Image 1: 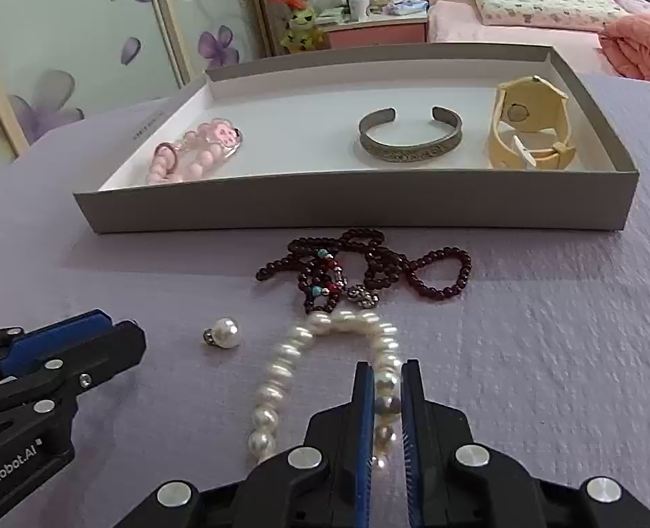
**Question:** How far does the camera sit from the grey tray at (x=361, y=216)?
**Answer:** 19.7 centimetres

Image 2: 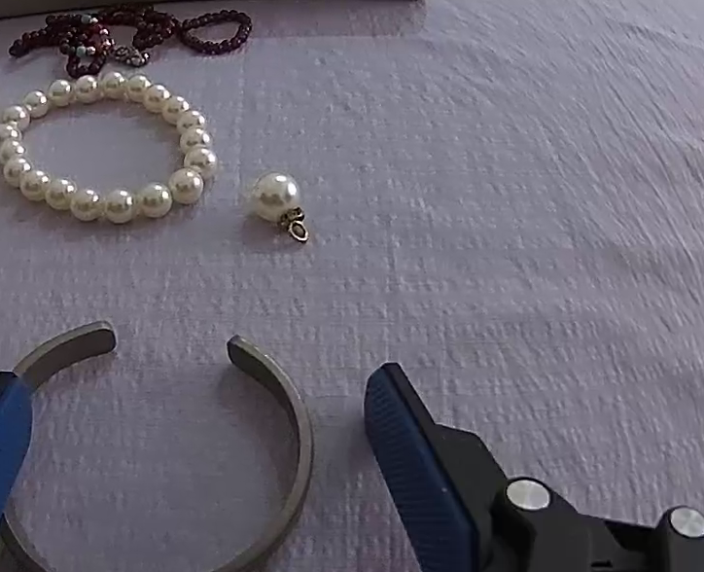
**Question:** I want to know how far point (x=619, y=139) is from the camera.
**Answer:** 19.5 centimetres

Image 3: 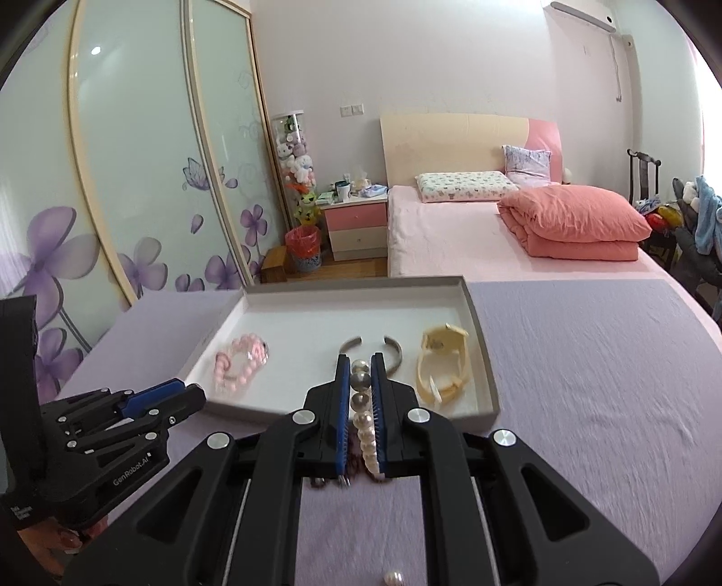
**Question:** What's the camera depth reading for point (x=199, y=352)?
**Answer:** 29.1 centimetres

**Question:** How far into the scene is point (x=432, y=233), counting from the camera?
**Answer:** 125.0 centimetres

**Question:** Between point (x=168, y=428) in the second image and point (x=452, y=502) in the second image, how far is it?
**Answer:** 6.3 centimetres

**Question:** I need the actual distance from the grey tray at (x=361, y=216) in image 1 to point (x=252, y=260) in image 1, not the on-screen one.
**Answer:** 5.7 centimetres

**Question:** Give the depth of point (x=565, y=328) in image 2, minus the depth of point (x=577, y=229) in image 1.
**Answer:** -2.9 centimetres

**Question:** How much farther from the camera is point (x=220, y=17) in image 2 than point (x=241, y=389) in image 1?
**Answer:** 5.6 centimetres

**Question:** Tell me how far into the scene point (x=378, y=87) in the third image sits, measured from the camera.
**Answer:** 160.5 centimetres

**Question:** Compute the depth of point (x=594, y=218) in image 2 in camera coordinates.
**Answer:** 16.9 centimetres

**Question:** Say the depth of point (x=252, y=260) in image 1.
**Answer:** 20.7 centimetres

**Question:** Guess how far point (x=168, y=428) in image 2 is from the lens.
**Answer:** 11.8 centimetres

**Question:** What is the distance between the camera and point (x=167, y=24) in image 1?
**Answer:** 126.5 centimetres

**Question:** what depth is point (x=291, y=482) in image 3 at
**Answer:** 5.1 centimetres

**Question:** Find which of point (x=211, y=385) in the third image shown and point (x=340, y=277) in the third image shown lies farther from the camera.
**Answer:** point (x=340, y=277) in the third image shown

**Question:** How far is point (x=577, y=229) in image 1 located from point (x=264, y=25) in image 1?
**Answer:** 217.2 centimetres

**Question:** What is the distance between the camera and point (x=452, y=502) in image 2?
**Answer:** 8.3 centimetres

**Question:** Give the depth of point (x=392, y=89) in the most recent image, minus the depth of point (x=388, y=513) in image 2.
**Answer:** 148.8 centimetres

